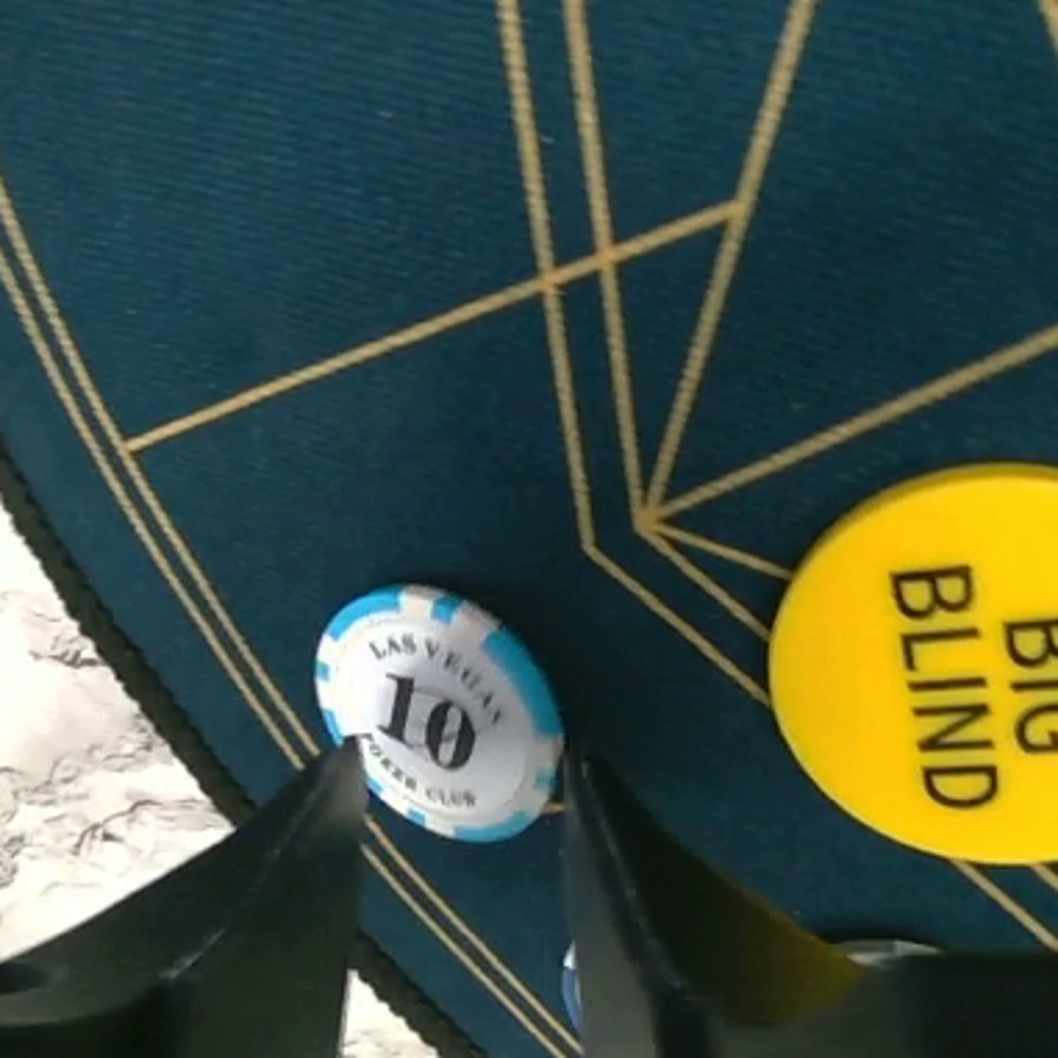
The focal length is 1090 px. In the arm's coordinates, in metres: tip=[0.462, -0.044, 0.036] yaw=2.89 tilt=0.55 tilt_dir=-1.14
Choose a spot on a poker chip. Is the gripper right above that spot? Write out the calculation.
Poker chip: pixel (442, 698)
Where the gripper would land: (474, 757)
Gap right in the picture ≈ -0.005 m
Gap up in the picture ≈ 0.008 m
Picture right, in the arm's axes = (cos(yaw), sin(yaw)) = (cos(2.89), sin(2.89)) = (-0.969, 0.249)
Picture up, in the arm's axes = (-sin(yaw), cos(yaw)) = (-0.249, -0.969)
Move = gap right × picture right + gap up × picture up = -0.005 × (-0.969, 0.249) + 0.008 × (-0.249, -0.969) = (0.003, -0.009) m
Goal = tip + move = (0.462, -0.044) + (0.003, -0.009) = (0.465, -0.053) m
Distance to move = √(0.003² + (-0.009)²) = 0.009 m
Lined up (within 0.02 m)? 0.009 < 0.02, so yes
